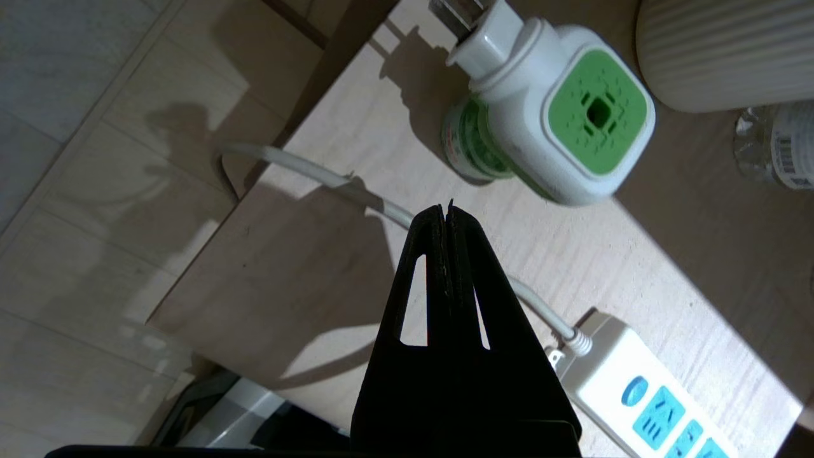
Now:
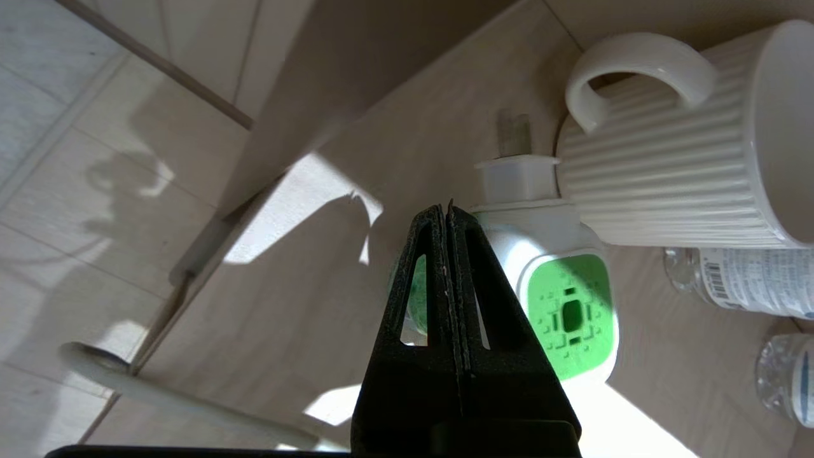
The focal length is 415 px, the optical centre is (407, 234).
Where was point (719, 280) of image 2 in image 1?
[788, 153]
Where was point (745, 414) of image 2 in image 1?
[794, 307]
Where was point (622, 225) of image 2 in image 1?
[695, 82]
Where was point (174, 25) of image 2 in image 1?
out of view
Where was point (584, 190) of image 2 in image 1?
[662, 48]
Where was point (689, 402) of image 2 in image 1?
[736, 282]
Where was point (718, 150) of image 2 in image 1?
out of view
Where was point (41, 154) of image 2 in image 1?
[138, 60]
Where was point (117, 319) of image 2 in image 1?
[200, 216]
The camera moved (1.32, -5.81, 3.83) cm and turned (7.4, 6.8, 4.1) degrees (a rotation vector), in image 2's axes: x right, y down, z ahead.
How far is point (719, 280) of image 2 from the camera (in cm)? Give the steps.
In image 1: (788, 153)
Lens distortion: small
With the camera's turn undone = (788, 153) rotated by (-7.4, -6.8, -4.1) degrees = (696, 190)
Parallax in y = 190 - 280 = -90 px
Pixels from centre = 190 - 234 = -44 px
Depth = (focal length * move down - pixels from centre * move ahead) / parallax = (415 * (-5.81) - (-44) * 3.83) / (-90) = (-2411.15 - (-168.52)) / (-90) = -2242.63 / (-90) = 24.9 cm
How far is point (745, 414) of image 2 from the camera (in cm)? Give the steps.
In image 1: (794, 307)
Lens distortion: small
With the camera's turn undone = (794, 307) rotated by (-7.4, -6.8, -4.1) degrees = (725, 329)
Parallax in y = 329 - 414 = -85 px
Pixels from centre = 329 - 234 = 95 px
Depth = (focal length * move down - pixels from centre * move ahead) / parallax = (415 * (-5.81) - 95 * 3.83) / (-85) = (-2411.15 - 363.85) / (-85) = -2775 / (-85) = 32.6 cm
